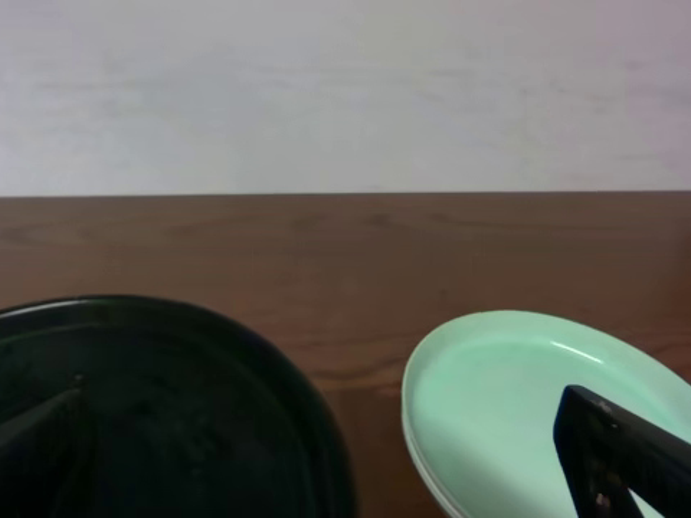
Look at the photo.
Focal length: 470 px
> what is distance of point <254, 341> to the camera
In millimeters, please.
331
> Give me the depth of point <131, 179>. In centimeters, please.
57.5
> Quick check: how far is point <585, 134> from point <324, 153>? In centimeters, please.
32.1
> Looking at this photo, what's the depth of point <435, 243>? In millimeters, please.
499
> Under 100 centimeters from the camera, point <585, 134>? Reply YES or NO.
YES
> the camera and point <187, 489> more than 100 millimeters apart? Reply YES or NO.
YES
